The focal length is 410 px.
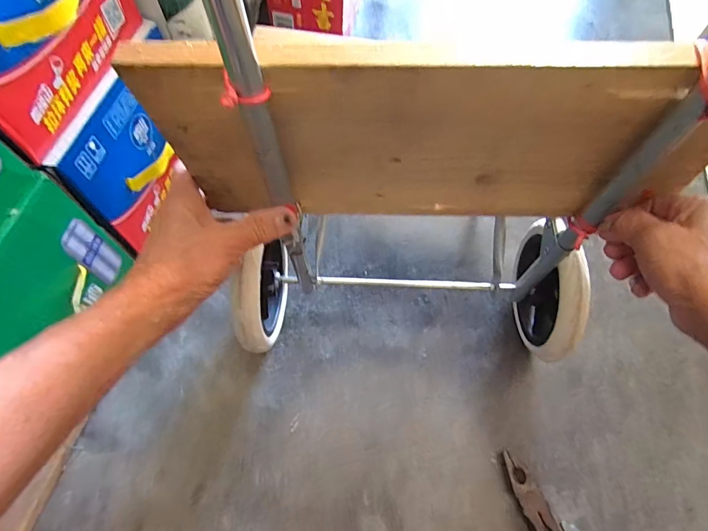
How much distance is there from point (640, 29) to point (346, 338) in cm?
84.1

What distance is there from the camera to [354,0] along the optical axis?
0.721 metres

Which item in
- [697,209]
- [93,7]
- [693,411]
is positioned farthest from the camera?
[693,411]

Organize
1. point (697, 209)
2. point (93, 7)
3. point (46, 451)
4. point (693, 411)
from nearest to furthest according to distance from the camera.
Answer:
point (46, 451)
point (697, 209)
point (93, 7)
point (693, 411)

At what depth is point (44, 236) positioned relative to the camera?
1.214ft

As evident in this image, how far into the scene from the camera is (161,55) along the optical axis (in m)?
0.220

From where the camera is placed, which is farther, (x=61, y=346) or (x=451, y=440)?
(x=451, y=440)

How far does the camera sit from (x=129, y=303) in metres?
0.230

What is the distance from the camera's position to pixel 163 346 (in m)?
0.485

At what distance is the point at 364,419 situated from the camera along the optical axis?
0.444 m

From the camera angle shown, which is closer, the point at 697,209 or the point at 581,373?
the point at 697,209

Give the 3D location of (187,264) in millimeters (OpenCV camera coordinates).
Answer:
(-99, 0, 253)

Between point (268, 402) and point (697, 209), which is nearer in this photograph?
point (697, 209)

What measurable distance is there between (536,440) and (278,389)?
0.286m

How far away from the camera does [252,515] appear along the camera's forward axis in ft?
1.345

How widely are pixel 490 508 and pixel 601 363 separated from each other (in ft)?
0.700

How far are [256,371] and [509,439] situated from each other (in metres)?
0.288

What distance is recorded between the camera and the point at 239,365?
0.477 metres

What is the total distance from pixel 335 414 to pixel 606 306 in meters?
0.349

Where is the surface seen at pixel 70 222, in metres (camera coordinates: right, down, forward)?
(-0.259, -0.039, 0.394)

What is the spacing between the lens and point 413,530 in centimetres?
40.2

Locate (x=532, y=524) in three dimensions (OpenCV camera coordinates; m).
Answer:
(0.174, 0.252, 0.391)

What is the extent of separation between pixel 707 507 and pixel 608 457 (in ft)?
0.316
